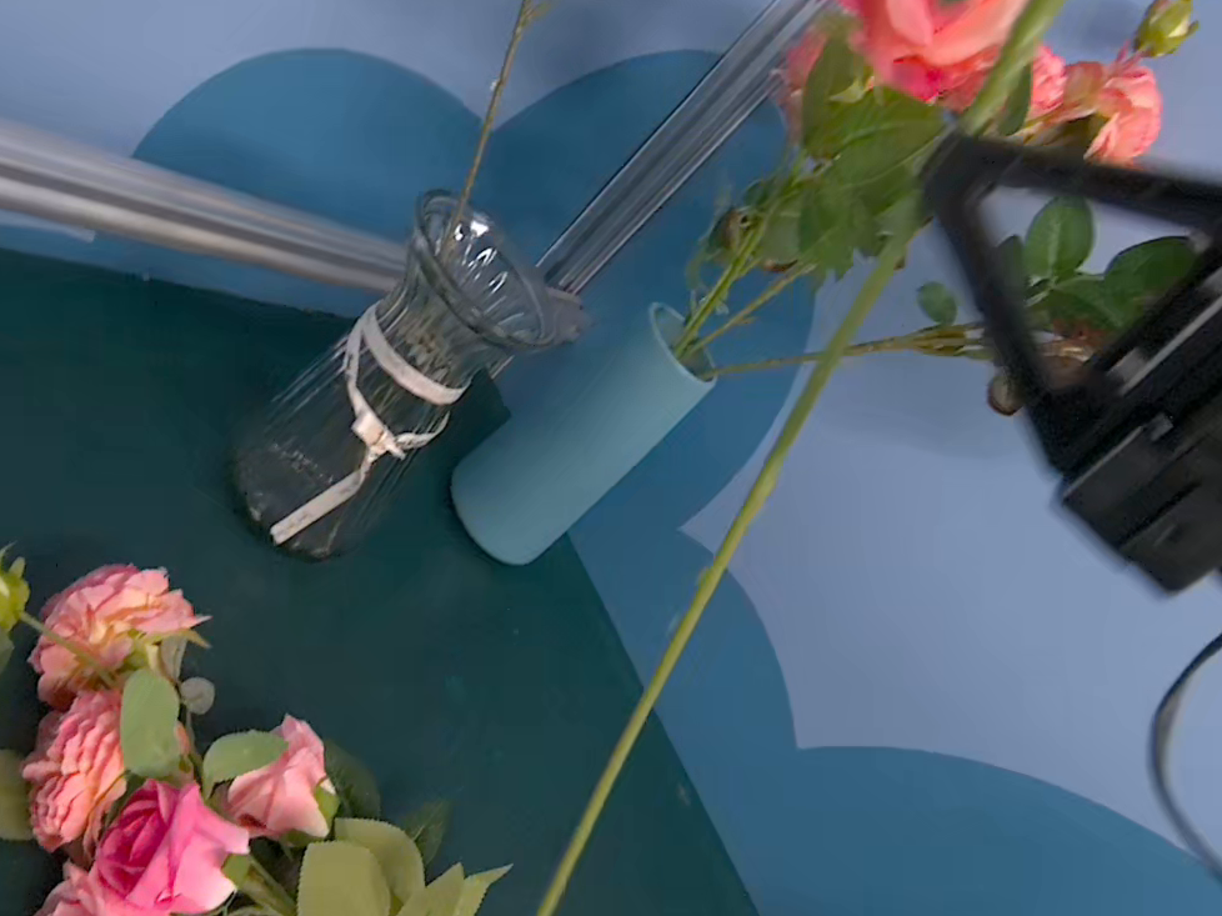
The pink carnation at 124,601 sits 14.8 in from the camera.
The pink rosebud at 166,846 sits 12.9 in from the camera.
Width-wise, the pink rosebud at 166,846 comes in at 2.1 in.
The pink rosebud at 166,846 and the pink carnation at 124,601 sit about 4.2 in from each other.
